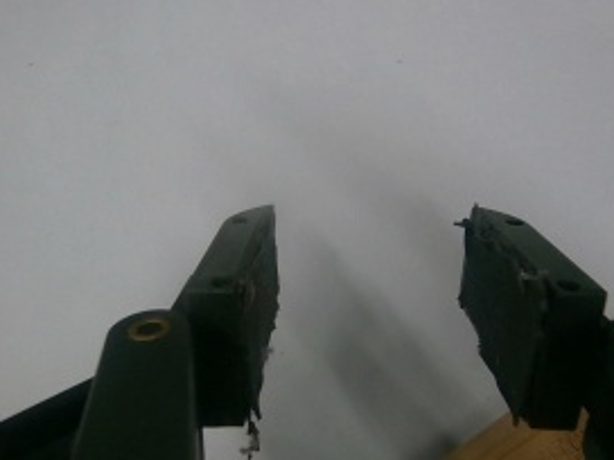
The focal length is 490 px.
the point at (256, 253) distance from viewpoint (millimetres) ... 87
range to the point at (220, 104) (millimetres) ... 173
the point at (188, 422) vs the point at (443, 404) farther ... point at (443, 404)
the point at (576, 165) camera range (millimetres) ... 154
